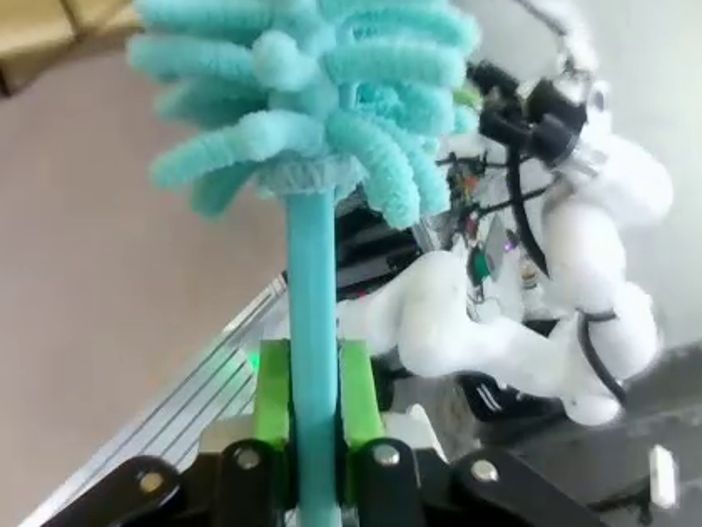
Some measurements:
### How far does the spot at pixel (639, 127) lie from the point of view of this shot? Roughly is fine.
approximately 320 cm

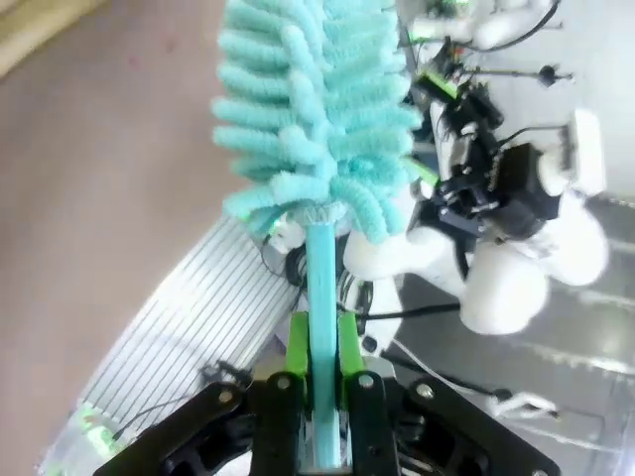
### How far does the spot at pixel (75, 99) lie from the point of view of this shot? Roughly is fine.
approximately 41 cm

